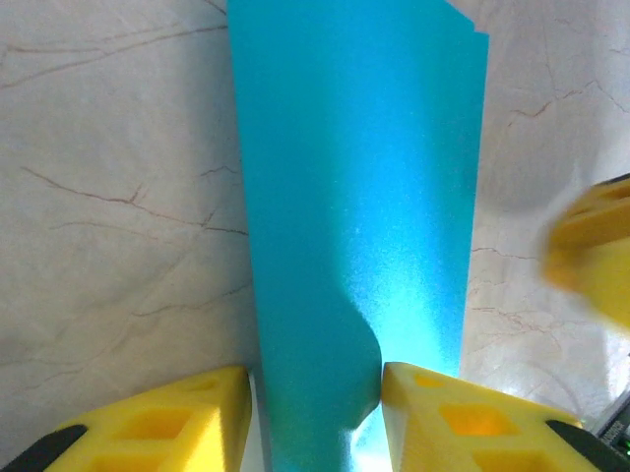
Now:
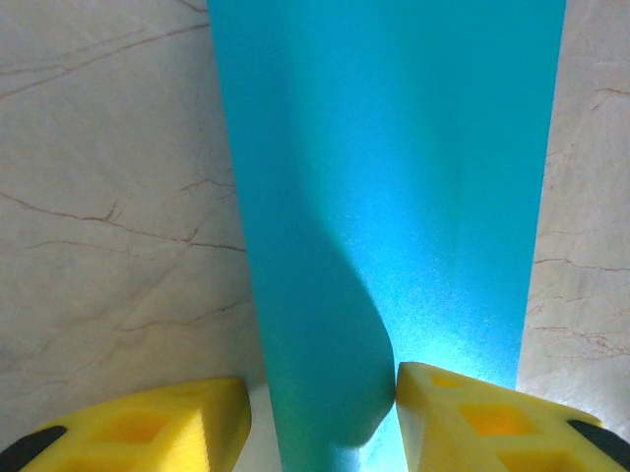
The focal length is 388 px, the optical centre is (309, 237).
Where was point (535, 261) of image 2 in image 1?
[472, 249]
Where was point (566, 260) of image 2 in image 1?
[493, 249]
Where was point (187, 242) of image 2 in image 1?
[202, 226]
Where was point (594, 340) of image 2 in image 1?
[512, 318]
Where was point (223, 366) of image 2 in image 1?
[228, 350]
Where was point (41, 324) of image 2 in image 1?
[57, 310]
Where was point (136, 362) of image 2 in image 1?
[148, 348]
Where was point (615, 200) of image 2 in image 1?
[524, 199]
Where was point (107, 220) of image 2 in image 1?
[131, 202]
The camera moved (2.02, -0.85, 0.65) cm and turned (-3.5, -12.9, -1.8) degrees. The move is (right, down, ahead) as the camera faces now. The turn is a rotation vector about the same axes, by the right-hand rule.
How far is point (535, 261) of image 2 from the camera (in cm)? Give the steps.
In image 1: (472, 249)
Lens distortion: small
With the camera's turn undone = (472, 249) rotated by (3.5, 12.9, 1.8) degrees = (587, 233)
Shift in x = 587 - 535 = 52 px
Pixels from centre = 587 - 309 = 278 px
Depth = (focal length * move right - pixels from centre * move ahead) / shift = (388 * 2.02 - 278 * 0.65) / 52 = (783.76 - 180.7) / 52 = 603.06 / 52 = 11.6 cm
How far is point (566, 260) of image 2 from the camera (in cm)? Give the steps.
In image 1: (493, 249)
Lens distortion: small
With the camera's turn undone = (493, 249) rotated by (3.5, 12.9, 1.8) degrees = (615, 233)
Shift in x = 615 - 566 = 49 px
Pixels from centre = 615 - 309 = 306 px
Depth = (focal length * move right - pixels from centre * move ahead) / shift = (388 * 2.02 - 306 * 0.65) / 49 = (783.76 - 198.9) / 49 = 584.86 / 49 = 11.9 cm
